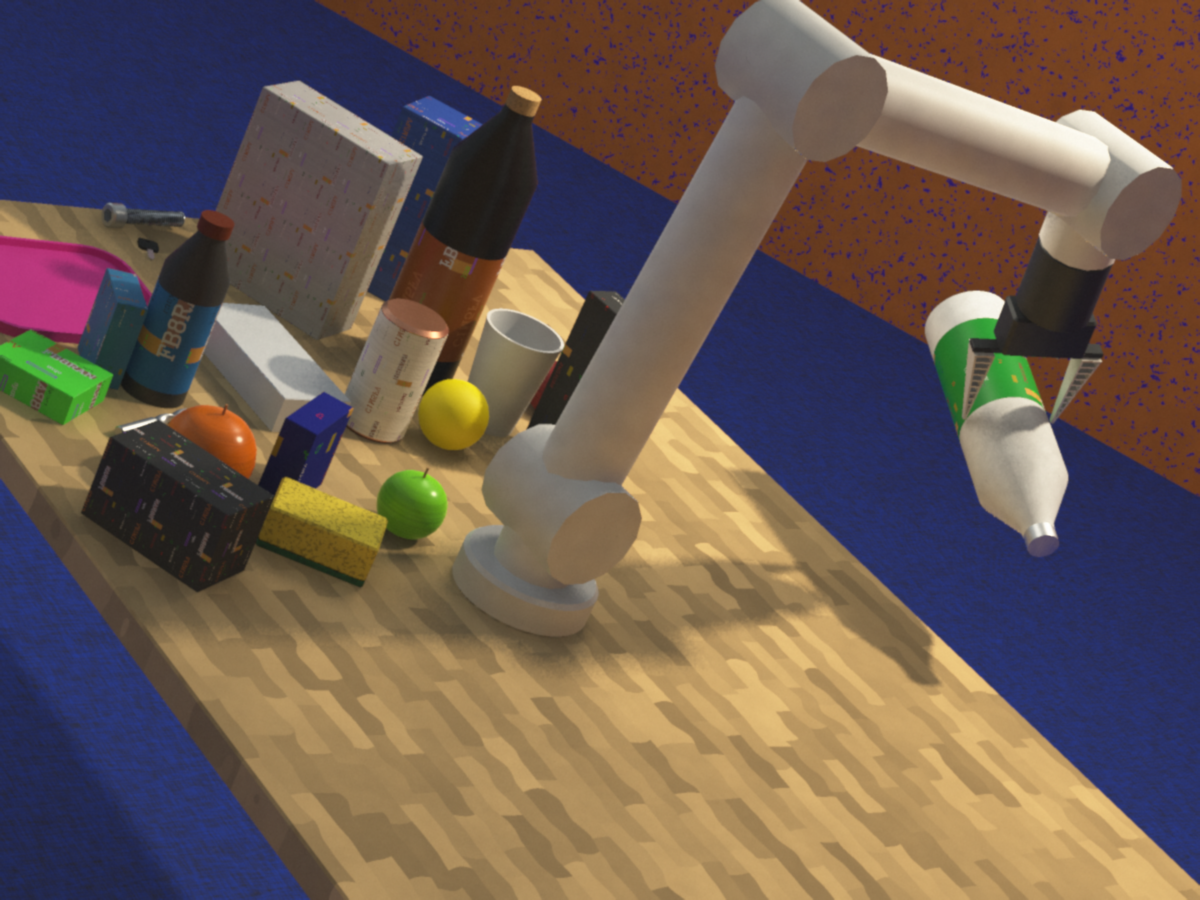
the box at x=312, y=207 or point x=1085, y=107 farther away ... point x=1085, y=107
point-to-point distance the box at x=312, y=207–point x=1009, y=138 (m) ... 0.70
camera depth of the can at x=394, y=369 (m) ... 2.47
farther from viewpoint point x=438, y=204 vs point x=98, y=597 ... point x=438, y=204
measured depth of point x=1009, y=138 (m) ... 2.30
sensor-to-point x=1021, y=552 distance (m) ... 4.90
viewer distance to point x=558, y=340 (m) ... 2.62
